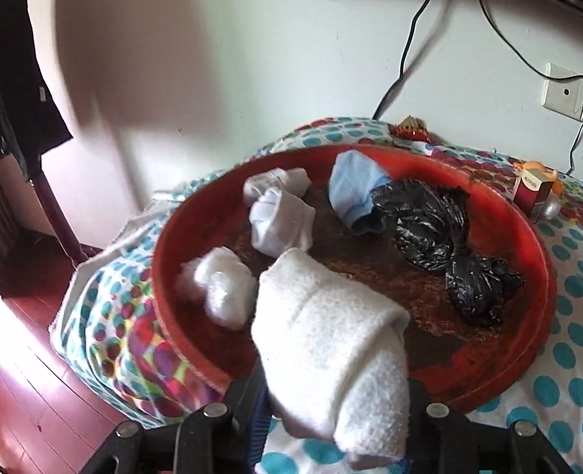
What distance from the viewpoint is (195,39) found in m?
0.527

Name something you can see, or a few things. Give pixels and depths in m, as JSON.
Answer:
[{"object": "rolled white towel", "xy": [331, 351], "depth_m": 0.078}, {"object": "small red box", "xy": [532, 189], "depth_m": 0.253}, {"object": "round red tray", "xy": [535, 248], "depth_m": 0.196}, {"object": "crumpled black plastic bag", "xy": [444, 243], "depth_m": 0.207}, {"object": "light blue sock", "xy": [356, 184], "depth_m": 0.288}]

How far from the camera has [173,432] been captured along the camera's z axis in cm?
6.9

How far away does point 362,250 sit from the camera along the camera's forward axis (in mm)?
262

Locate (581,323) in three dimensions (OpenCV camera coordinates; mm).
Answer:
(253, 67, 164)

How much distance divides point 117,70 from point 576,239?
101.9 cm

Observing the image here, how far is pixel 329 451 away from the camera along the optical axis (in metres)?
0.133

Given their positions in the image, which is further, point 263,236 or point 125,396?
point 125,396

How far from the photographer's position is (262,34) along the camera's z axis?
484 mm

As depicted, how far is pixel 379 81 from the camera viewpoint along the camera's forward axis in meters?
0.471

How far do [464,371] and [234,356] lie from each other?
0.505ft

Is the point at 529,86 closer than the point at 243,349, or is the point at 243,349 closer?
the point at 243,349

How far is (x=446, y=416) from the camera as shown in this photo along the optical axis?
64 millimetres

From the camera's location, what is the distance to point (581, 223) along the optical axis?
0.900 feet

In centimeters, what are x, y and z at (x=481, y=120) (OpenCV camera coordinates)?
(32.8, -22.0, 43.3)

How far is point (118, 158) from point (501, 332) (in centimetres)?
101.7

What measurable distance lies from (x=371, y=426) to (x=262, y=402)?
3.4 cm

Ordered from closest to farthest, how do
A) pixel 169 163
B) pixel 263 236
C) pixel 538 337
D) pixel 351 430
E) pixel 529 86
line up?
pixel 351 430
pixel 538 337
pixel 263 236
pixel 529 86
pixel 169 163
